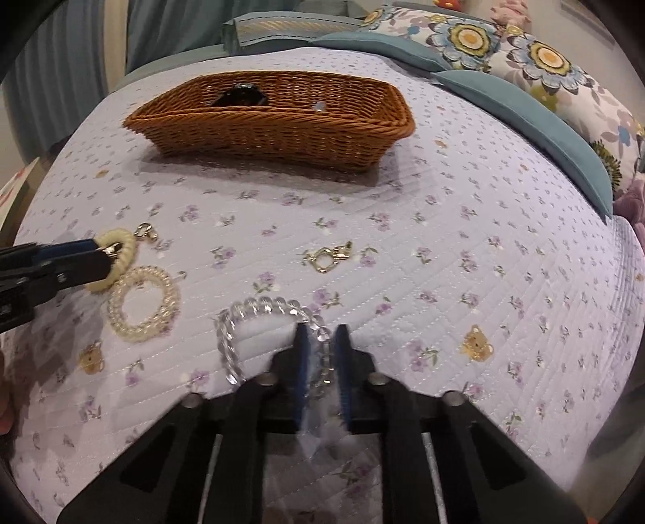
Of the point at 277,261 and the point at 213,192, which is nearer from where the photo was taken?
the point at 277,261

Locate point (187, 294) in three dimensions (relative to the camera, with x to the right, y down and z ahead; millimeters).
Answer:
(-77, 15, 128)

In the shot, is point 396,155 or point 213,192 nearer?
point 213,192

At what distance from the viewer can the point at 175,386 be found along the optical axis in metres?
0.095

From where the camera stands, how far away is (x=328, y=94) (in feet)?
0.891

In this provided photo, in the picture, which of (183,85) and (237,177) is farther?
(183,85)

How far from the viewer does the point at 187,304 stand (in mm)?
123

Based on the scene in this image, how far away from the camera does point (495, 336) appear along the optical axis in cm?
12.4

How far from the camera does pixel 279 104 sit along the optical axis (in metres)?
0.283

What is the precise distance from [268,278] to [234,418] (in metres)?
0.090

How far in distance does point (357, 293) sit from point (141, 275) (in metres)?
0.138

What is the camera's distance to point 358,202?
0.622ft

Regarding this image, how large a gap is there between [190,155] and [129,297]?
16.6 cm

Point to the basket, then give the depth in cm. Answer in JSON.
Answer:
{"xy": [273, 129], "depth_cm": 17.3}

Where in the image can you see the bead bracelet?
(257, 308)

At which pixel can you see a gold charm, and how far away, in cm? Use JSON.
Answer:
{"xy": [329, 256], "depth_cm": 15.5}

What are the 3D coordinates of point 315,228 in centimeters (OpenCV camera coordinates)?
(-0.4, -2.7, 16.9)

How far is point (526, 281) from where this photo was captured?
0.153 meters

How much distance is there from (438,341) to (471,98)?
72.1 centimetres

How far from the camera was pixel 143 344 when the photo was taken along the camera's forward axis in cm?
10.5
